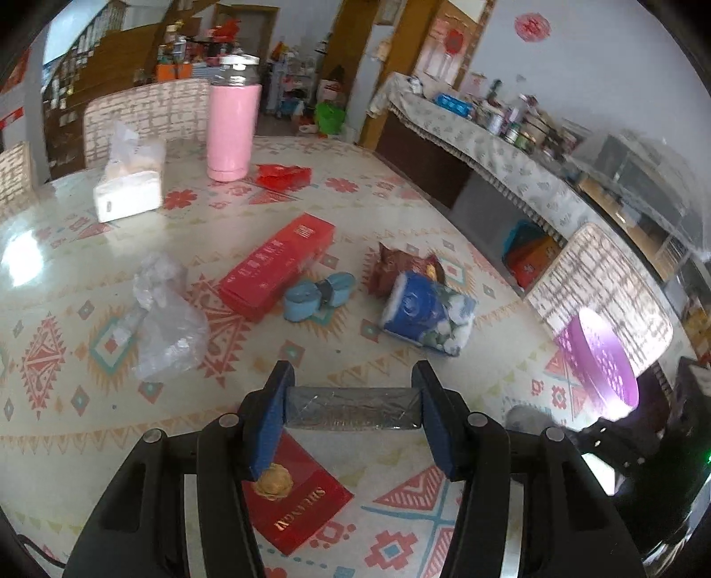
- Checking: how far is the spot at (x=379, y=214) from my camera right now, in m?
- 0.376 m
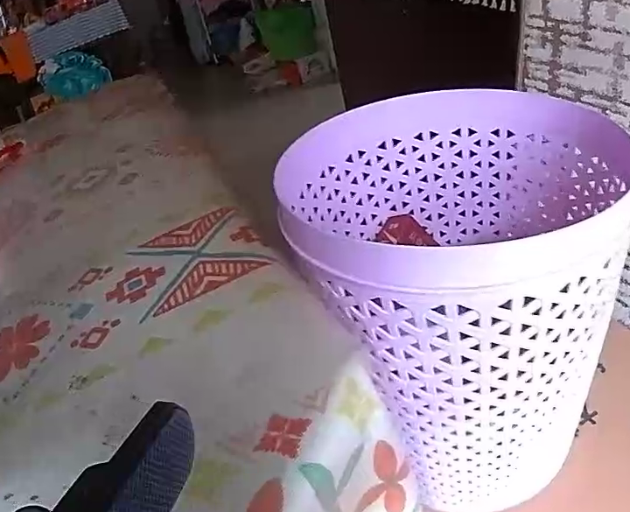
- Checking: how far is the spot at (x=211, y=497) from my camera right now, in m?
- 0.172 m
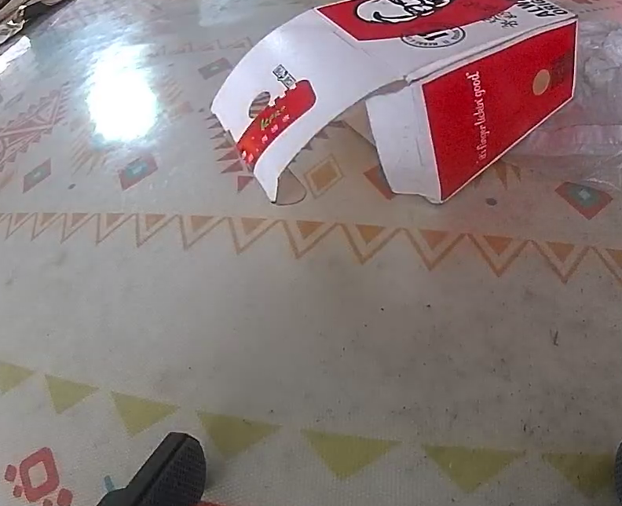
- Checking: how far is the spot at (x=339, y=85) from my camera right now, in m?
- 0.131 m
